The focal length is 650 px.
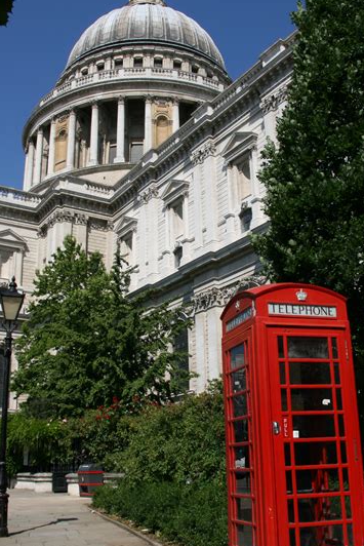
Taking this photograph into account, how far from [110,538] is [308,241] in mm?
6327

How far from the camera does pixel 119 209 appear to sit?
41.9 metres

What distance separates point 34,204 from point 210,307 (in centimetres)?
1908

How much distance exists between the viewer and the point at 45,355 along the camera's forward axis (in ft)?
83.8

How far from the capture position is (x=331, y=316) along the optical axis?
7.38 m

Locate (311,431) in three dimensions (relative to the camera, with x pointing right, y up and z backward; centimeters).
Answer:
(140, -172, -703)

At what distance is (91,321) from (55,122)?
34930 mm

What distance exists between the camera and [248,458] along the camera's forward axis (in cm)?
720

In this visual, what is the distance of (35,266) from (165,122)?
56.3 ft

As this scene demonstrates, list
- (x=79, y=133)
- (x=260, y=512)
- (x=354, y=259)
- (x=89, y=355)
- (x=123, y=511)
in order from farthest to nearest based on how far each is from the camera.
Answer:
(x=79, y=133) → (x=89, y=355) → (x=123, y=511) → (x=354, y=259) → (x=260, y=512)

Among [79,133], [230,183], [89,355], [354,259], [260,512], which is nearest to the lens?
[260,512]

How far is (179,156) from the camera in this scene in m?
35.3

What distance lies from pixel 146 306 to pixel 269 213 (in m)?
23.2

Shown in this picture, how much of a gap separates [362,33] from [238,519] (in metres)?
9.72

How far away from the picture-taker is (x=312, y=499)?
22.7 ft

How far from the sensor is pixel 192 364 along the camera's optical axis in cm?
3074

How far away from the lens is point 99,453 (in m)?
21.0

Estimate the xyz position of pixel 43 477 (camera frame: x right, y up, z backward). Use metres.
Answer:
(-4.66, -6.89, -21.98)

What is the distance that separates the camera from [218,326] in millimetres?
29747

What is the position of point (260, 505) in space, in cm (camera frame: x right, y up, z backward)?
(81, -238, -666)

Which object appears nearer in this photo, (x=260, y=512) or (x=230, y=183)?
(x=260, y=512)

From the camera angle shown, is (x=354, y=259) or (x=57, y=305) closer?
(x=354, y=259)

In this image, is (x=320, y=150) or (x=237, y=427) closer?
(x=237, y=427)
